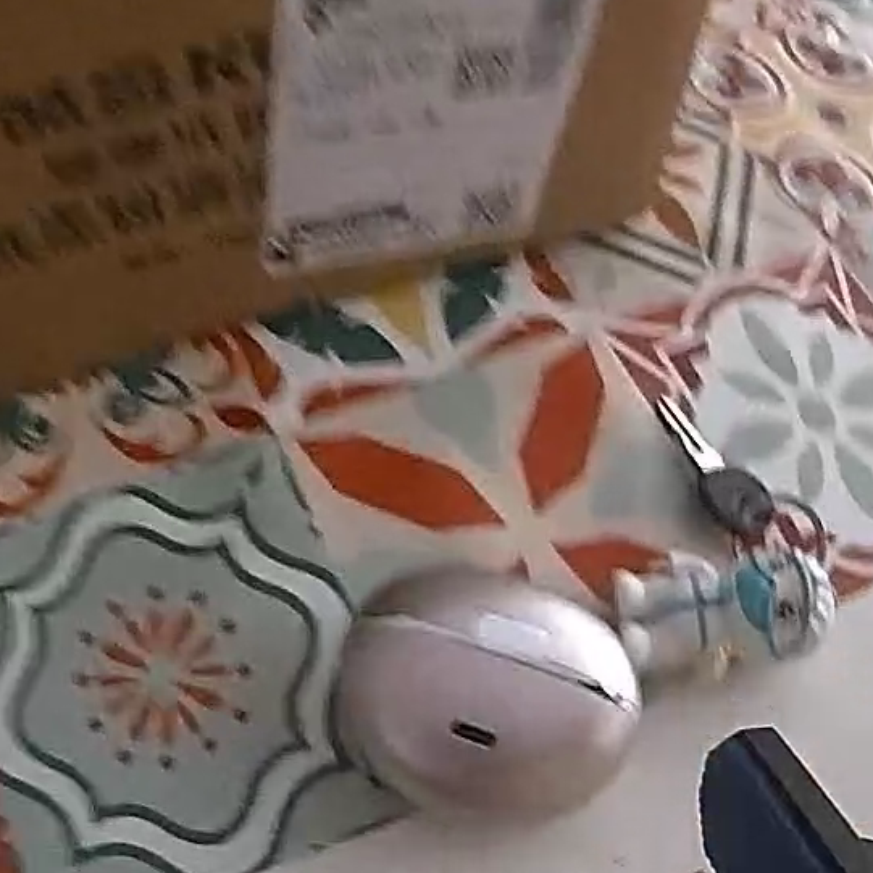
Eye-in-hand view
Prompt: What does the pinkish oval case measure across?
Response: 62 mm

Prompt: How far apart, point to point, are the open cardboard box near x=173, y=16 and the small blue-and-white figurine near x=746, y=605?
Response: 166 mm

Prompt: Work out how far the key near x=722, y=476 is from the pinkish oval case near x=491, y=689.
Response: 92 mm

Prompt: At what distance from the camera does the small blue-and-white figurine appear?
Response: 197 mm

